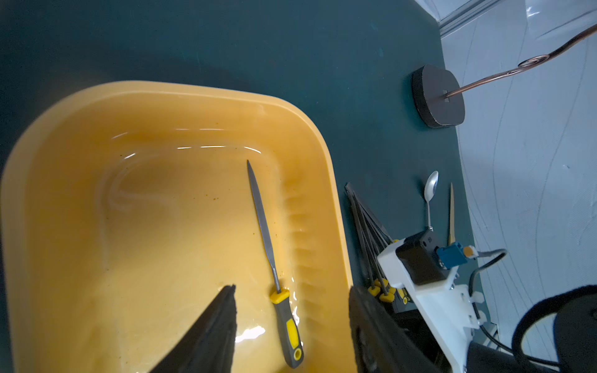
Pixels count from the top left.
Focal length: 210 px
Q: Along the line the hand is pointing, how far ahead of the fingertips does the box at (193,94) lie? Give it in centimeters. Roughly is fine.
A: 6
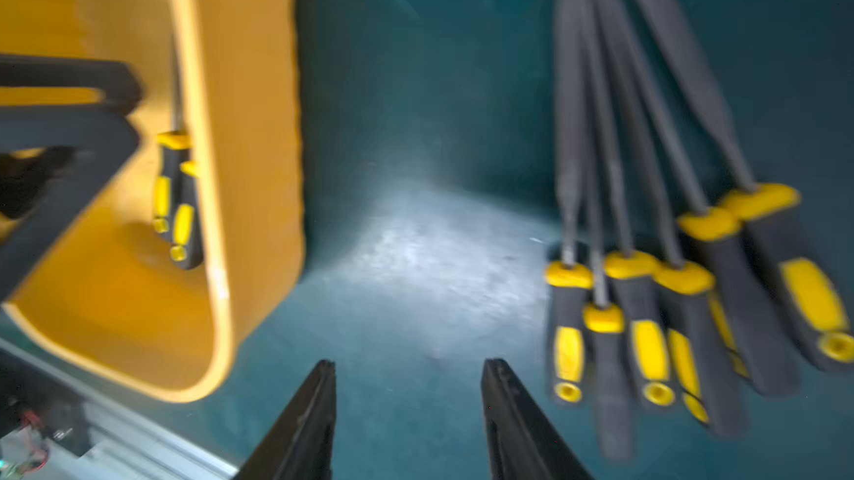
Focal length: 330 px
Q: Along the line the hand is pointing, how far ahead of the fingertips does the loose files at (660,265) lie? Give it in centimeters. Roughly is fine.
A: 4
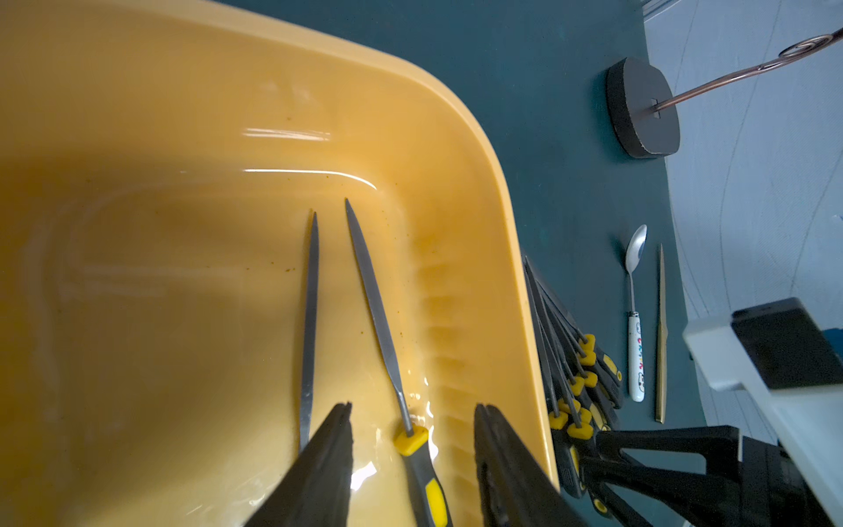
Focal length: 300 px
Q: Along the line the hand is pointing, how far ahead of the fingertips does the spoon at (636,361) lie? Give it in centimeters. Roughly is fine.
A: 17
